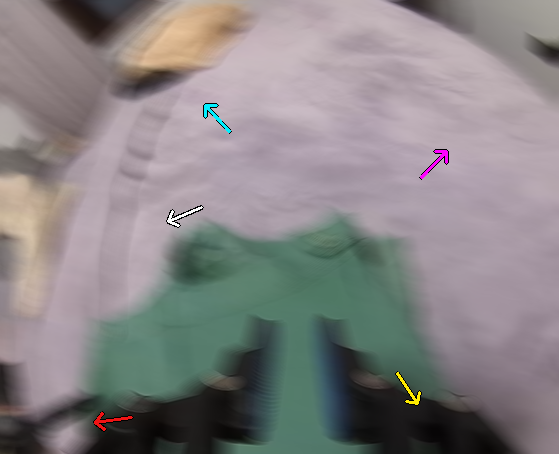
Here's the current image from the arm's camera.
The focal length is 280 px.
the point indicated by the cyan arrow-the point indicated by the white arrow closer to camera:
the point indicated by the white arrow
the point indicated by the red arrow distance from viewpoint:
0.291 m
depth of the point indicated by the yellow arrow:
0.064 m
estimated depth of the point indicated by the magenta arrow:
0.265 m
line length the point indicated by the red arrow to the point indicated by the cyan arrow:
0.689 m
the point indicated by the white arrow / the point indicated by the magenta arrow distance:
0.419 m
